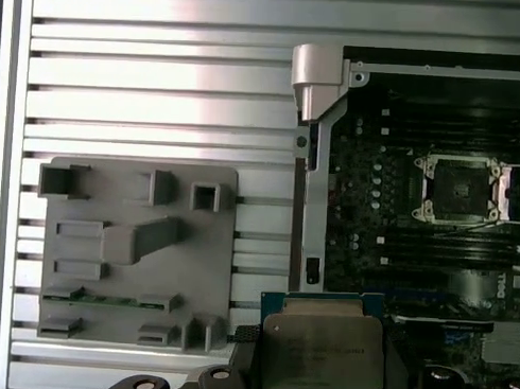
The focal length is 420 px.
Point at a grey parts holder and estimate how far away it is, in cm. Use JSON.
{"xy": [141, 231], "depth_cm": 36.2}
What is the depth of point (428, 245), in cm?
45.2
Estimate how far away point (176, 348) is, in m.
0.477
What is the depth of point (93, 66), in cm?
49.3
